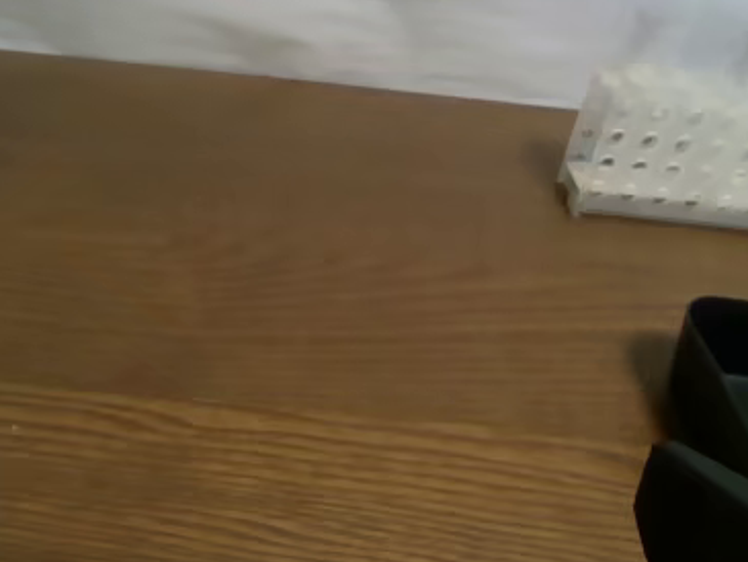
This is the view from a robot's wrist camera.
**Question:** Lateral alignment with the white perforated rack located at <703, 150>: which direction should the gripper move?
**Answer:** right

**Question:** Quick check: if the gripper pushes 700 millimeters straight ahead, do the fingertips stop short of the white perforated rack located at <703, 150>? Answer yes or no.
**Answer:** no

